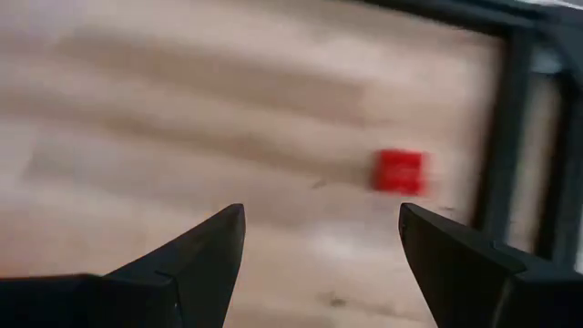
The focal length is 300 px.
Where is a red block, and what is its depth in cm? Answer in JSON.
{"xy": [397, 178], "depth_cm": 21.2}
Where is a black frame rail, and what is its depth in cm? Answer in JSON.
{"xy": [531, 25], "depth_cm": 22.8}
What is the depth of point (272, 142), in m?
0.224
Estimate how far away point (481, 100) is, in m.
0.236
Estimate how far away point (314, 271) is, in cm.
22.2
